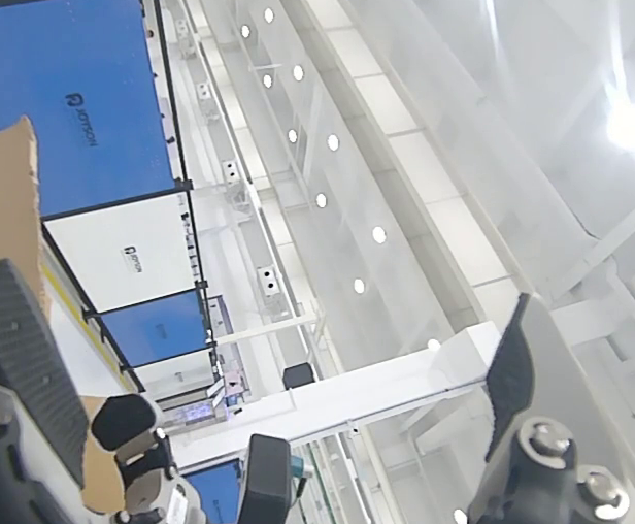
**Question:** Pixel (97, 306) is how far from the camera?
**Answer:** 4.22 m.

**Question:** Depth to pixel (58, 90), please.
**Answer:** 2.47 m.

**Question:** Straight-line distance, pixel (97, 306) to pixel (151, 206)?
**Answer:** 1.37 m.

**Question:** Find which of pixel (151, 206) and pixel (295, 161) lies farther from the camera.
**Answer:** Pixel (295, 161).

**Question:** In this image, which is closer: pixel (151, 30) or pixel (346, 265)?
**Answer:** Pixel (151, 30).

